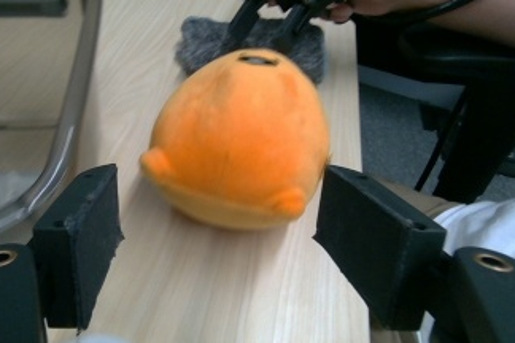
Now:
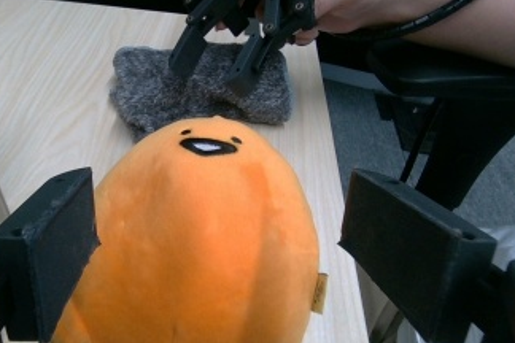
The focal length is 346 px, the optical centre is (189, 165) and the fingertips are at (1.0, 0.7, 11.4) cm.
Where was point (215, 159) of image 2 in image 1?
[261, 67]
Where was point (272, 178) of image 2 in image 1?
[300, 87]
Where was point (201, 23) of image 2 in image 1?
out of view
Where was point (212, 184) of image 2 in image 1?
[258, 79]
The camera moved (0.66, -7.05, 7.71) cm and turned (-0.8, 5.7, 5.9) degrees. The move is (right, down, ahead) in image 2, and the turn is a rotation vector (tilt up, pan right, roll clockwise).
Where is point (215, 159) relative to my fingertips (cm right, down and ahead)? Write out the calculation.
Same point in image 1: (261, 67)
Lens distortion: small
Without the rotation = (261, 67) rotated by (0.8, -5.7, -5.9) degrees = (215, 58)
Disparity in y = 58 - 159 = -101 px
Pixels from centre = 58 - 165 = -107 px
Depth = (focal length * move down - pixels from centre * move ahead) / disparity = (346 * (-7.05) - (-107) * 7.71) / (-101) = (-2439.3 - (-824.97)) / (-101) = -1614.33 / (-101) = 16.0 cm
Right of the camera = (x - centre x) * depth / focal length = (215 - 189) * 16.0 / 346 = 1.2 cm
Down from the camera = (y - centre y) * depth / focal length = (159 - 165) * 16.0 / 346 = -0.3 cm
From the fingertips = (right, down, depth) - fingertips = (1.2, -0.3, 16.0) - (1.0, 0.7, 11.4) = (0.2, -1.0, 4.6) cm
Would the fingertips close on that exact spot? no
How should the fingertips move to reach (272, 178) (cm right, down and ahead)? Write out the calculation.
Same point in image 1: (300, 87)
Lens distortion: small
Without the rotation = (300, 87) rotated by (0.8, -5.7, -5.9) degrees = (255, 75)
Disparity in y = 75 - 178 = -103 px
Pixels from centre = 75 - 165 = -90 px
Depth = (focal length * move down - pixels from centre * move ahead) / disparity = (346 * (-7.05) - (-90) * 7.71) / (-103) = (-2439.3 - (-693.9)) / (-103) = -1745.4 / (-103) = 16.9 cm
Right of the camera = (x - centre x) * depth / focal length = (272 - 189) * 16.9 / 346 = 4.1 cm
Down from the camera = (y - centre y) * depth / focal length = (178 - 165) * 16.9 / 346 = 0.6 cm
From the fingertips = (right, down, depth) - fingertips = (4.1, 0.6, 16.9) - (1.0, 0.7, 11.4) = (3.1, -0.1, 5.5) cm
Would the fingertips close on that exact spot? no
